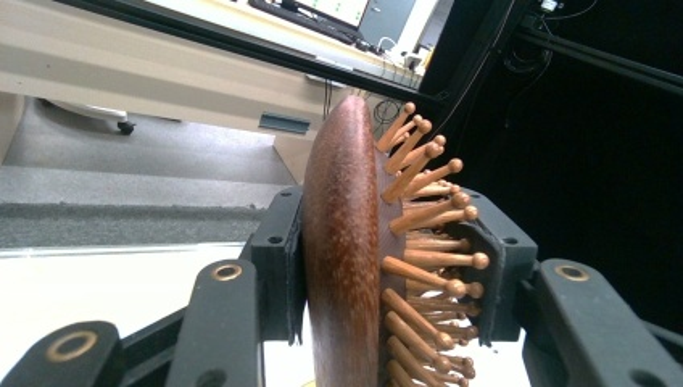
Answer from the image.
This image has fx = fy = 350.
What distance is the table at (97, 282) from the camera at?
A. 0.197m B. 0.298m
B
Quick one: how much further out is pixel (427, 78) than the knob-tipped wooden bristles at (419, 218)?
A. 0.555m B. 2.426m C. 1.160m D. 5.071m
C
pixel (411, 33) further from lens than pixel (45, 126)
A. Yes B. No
A
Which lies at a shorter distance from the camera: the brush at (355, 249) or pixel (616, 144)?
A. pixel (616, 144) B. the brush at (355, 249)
B
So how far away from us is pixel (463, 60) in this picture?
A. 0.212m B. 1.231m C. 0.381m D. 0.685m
B
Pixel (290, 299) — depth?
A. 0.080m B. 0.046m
A
